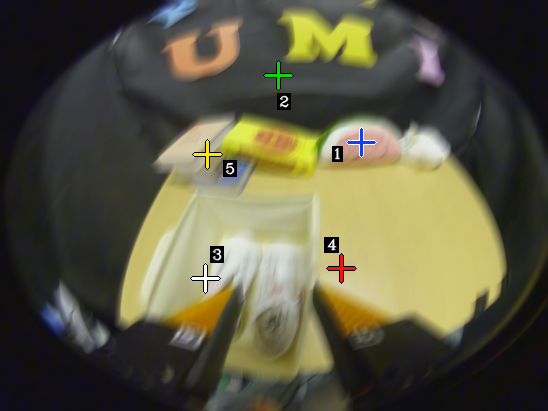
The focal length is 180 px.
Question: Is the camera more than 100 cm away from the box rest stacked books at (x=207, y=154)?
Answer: nope

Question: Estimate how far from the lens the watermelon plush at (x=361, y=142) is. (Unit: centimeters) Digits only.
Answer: 45

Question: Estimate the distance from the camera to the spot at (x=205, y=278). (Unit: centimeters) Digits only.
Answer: 30

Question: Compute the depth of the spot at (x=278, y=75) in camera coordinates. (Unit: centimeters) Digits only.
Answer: 52

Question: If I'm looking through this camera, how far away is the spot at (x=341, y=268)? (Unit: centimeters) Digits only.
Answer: 32

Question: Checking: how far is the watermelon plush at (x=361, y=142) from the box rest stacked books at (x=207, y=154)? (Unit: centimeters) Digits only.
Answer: 43

